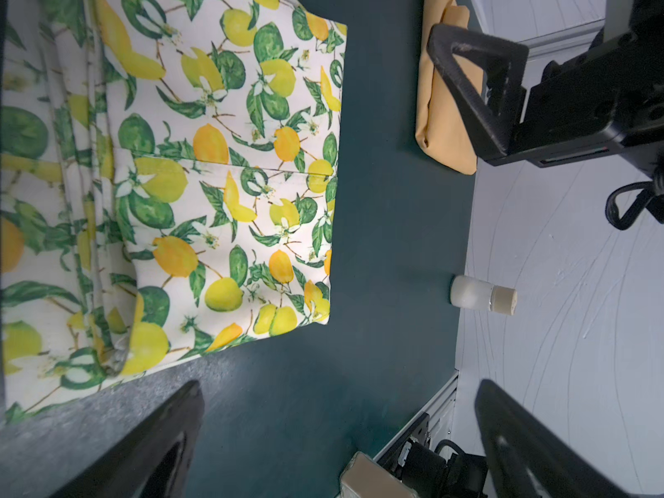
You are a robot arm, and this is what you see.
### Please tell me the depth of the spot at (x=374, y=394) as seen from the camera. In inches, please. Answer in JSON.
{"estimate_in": 14.7}

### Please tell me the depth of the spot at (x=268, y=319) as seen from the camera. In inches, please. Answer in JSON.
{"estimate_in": 7.6}

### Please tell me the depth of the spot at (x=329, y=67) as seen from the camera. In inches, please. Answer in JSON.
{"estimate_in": 9.1}

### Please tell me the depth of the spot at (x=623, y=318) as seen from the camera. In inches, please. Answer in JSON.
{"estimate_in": 19.4}

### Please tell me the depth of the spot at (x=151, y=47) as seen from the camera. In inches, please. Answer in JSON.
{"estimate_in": 5.6}

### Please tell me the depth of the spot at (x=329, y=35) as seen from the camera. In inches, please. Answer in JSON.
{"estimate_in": 8.9}

